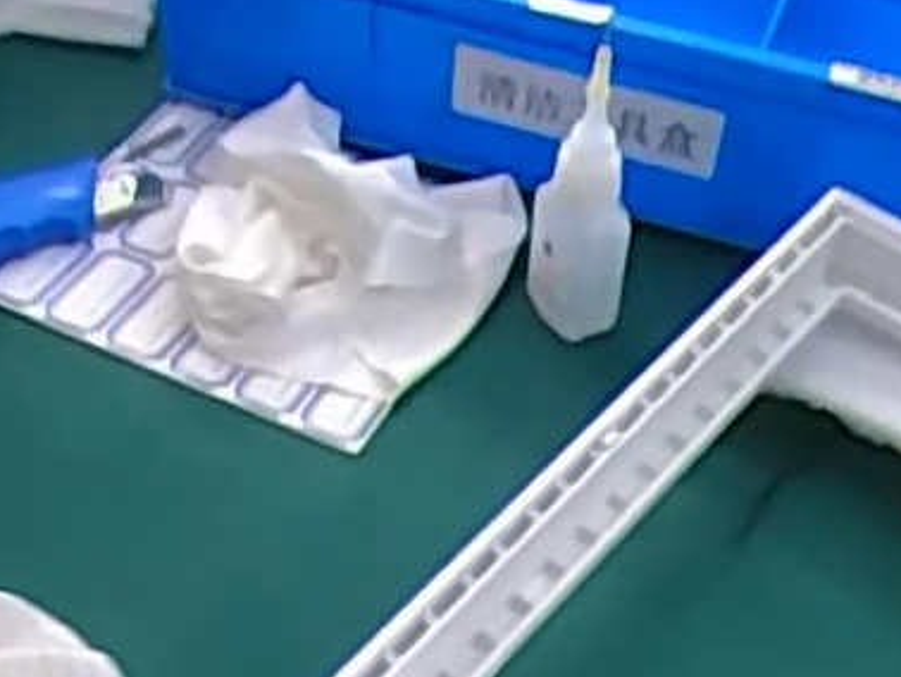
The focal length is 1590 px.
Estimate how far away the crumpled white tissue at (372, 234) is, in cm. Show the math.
Endpoints: (200, 168), (495, 298)
Real size ≈ 11.5 cm
Apparent size = √((495 − 200)² + (298 − 168)²) = 322 px
Distance from the camera = focal length × real size / apparent size = 1590 × 11.5 / 322 = 56.8 cm
